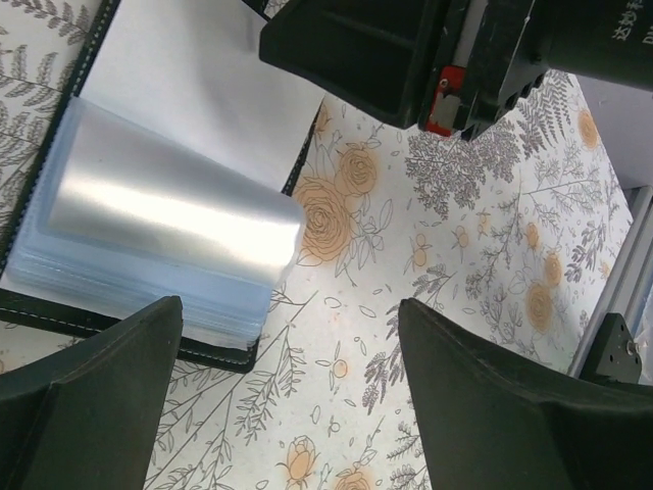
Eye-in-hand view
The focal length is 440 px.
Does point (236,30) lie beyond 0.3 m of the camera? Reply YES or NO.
NO
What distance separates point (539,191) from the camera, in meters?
0.379
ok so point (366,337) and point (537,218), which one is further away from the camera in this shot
point (537,218)
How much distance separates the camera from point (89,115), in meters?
0.153
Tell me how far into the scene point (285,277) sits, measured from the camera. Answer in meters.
0.192
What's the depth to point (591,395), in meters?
0.072
